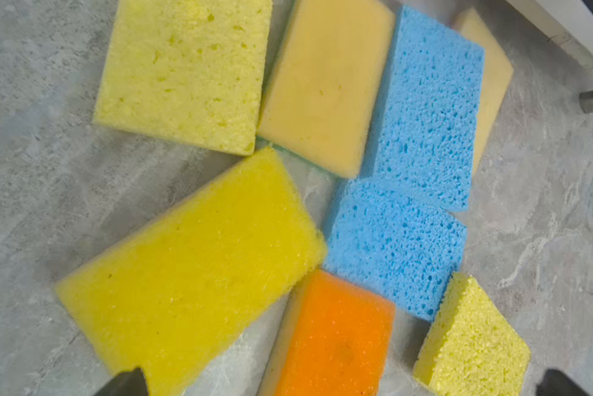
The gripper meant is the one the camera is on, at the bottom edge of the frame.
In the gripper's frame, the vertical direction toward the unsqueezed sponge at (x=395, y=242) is down.
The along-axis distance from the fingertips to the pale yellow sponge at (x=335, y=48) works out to 7.6 in.
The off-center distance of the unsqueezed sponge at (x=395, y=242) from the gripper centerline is 1.6 in to the right.
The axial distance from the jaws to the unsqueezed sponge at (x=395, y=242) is 6.4 in.
